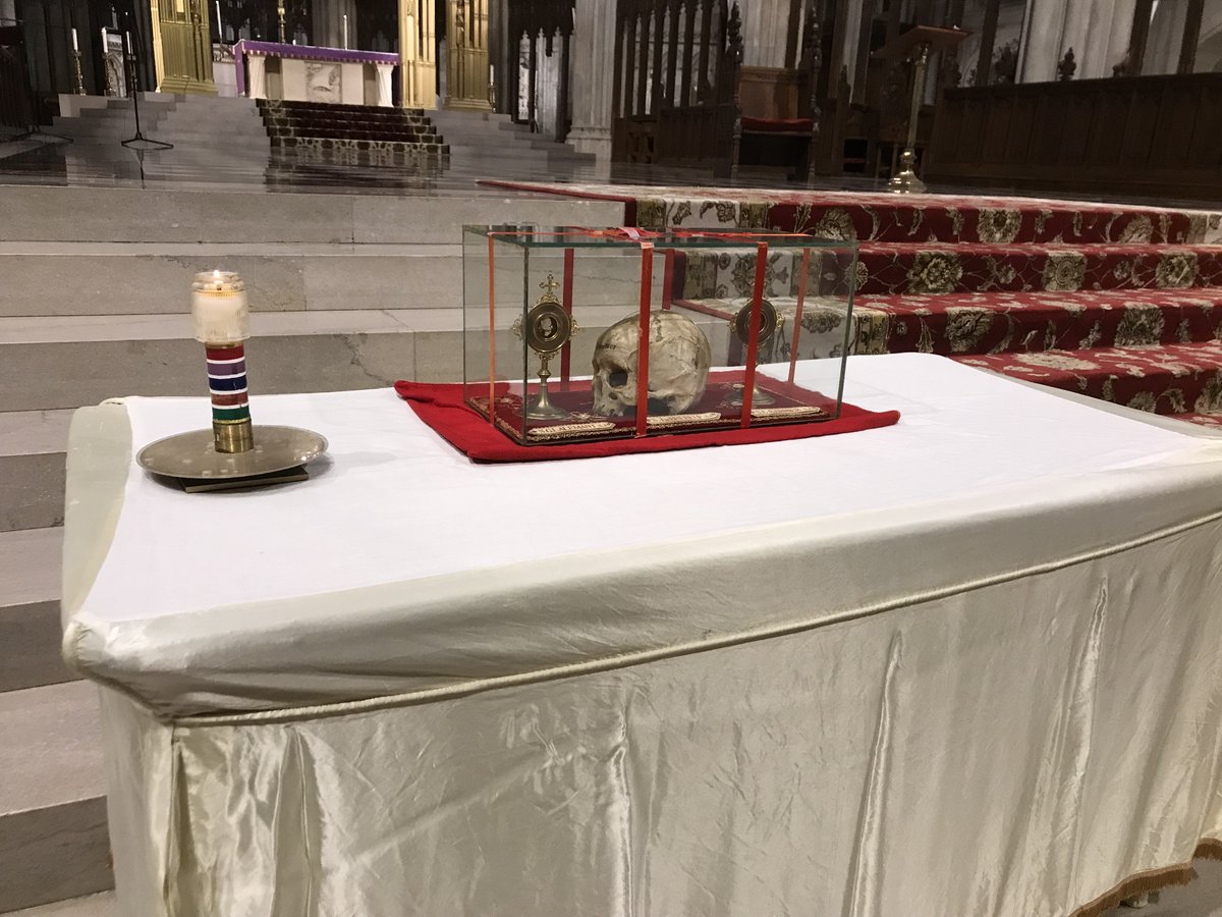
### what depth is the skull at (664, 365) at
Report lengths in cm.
183.1

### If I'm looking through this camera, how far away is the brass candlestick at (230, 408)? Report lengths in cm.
157.8

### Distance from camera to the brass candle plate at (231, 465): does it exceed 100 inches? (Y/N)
N

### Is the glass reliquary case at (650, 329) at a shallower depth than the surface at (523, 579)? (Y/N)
N

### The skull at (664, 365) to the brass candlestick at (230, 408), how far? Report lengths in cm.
64.2

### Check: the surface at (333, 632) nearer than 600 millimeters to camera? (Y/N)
N

